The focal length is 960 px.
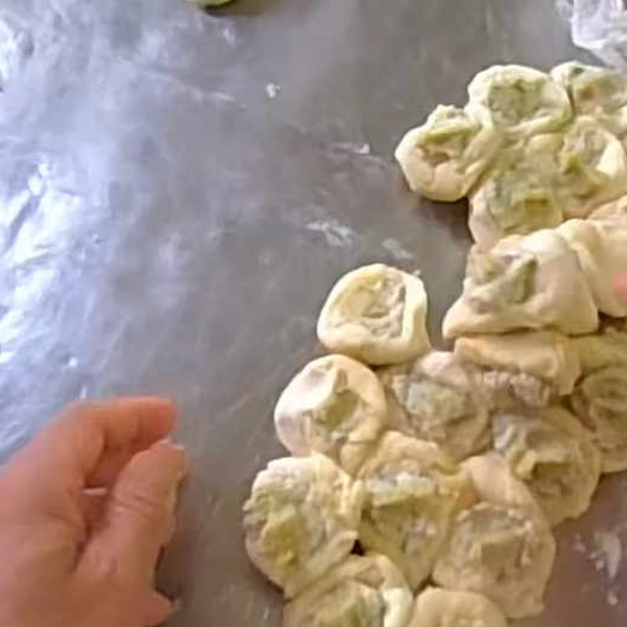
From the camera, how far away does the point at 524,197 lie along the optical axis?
1.457 feet

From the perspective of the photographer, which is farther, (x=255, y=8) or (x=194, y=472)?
(x=255, y=8)

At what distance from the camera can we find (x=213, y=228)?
476 mm

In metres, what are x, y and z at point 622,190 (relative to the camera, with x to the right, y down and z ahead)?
(0.149, -0.059, 0.453)

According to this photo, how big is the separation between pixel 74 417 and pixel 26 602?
7.6cm

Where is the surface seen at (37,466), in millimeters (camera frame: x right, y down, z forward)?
(-93, 51, 330)

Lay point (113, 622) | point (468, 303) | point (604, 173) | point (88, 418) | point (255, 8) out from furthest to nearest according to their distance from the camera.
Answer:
point (255, 8) > point (604, 173) > point (468, 303) > point (88, 418) > point (113, 622)

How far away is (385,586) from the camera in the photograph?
1.212ft

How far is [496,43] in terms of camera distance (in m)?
0.528

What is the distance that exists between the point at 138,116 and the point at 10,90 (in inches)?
3.02

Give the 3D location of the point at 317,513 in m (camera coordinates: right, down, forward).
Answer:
(0.002, 0.078, 0.378)

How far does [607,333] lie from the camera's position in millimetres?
416

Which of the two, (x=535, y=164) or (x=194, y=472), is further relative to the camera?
(x=535, y=164)

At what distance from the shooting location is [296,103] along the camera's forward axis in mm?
506

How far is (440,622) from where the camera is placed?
1.199 feet

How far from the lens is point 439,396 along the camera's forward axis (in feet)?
1.327

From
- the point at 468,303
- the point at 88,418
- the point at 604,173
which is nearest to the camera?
the point at 88,418

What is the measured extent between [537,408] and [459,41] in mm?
230

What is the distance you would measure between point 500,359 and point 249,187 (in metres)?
0.168

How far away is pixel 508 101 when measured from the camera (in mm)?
473

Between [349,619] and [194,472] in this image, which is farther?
[194,472]

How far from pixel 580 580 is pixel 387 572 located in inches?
3.31

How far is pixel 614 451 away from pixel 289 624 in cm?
15.1
